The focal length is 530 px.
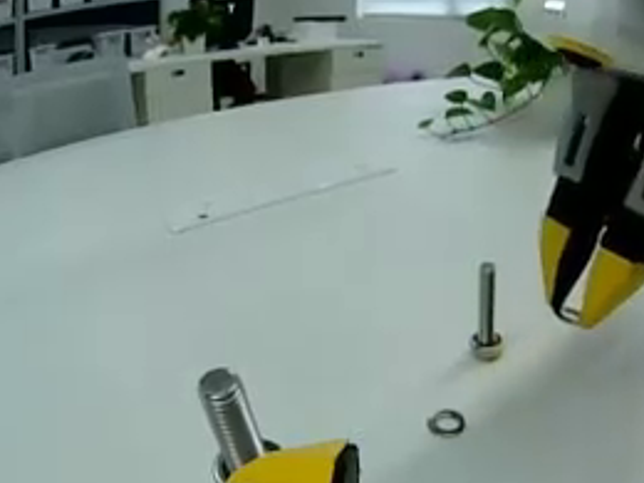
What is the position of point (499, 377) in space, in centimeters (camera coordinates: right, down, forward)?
(9.7, 7.8, 27.9)

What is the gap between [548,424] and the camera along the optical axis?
0.785 feet

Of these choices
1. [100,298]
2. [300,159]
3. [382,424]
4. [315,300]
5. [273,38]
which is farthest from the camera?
[273,38]

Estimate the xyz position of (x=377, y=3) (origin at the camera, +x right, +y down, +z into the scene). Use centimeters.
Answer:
(34.8, -195.2, 406.7)

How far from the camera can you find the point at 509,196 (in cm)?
53.9

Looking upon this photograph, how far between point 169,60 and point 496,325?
273.3cm

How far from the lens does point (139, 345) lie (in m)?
0.348

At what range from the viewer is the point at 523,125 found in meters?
0.868

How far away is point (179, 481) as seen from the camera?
0.237 meters

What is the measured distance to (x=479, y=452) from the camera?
0.232 m

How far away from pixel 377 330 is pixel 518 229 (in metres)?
0.204

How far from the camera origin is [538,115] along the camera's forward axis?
0.921m

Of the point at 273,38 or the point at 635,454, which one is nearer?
the point at 635,454

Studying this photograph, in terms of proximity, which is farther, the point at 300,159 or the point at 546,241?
the point at 300,159

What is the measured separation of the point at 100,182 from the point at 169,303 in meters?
0.395

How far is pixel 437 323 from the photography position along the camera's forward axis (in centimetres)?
33.9

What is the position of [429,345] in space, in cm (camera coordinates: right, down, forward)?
(6.5, 6.4, 31.7)

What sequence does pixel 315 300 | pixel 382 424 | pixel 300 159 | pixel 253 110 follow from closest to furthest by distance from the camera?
pixel 382 424
pixel 315 300
pixel 300 159
pixel 253 110

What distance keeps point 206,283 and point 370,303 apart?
5.44 inches

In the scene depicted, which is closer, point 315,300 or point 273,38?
point 315,300

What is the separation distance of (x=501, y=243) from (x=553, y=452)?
242 millimetres

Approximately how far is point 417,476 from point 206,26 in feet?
10.962

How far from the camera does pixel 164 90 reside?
268.0cm
